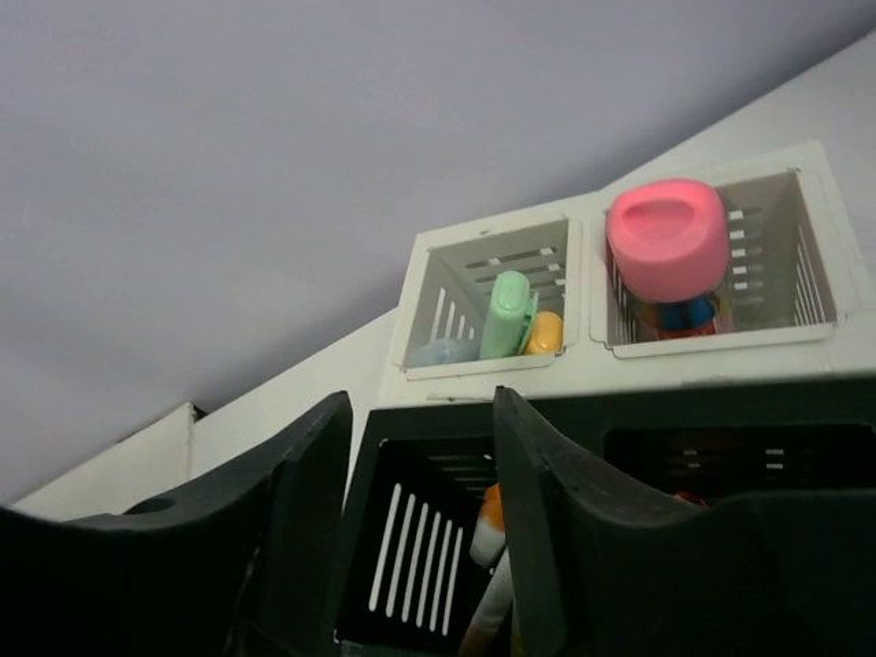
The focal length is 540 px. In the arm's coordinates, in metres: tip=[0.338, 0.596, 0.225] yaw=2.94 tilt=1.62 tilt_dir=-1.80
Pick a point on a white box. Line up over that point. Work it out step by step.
White box: at (801, 297)
Where the gripper would land: (496, 493)
Error right in the picture ≈ 0.129 m
Error up in the picture ≈ 0.074 m
Picture right, in the arm's axes = (cos(yaw), sin(yaw)) = (cos(2.94), sin(2.94)) = (-0.980, 0.200)
Picture up, in the arm's axes = (-sin(yaw), cos(yaw)) = (-0.200, -0.980)
Move = error right × picture right + error up × picture up = 0.129 × (-0.980, 0.200) + 0.074 × (-0.200, -0.980) = (-0.141, -0.047) m
Goal = tip + move = (0.338, 0.596) + (-0.141, -0.047) = (0.197, 0.549) m
Length of the move = √((-0.141)² + (-0.047)²) = 0.149 m
Already lined up (within 0.02 m)? 0.149 ≥ 0.02, so no
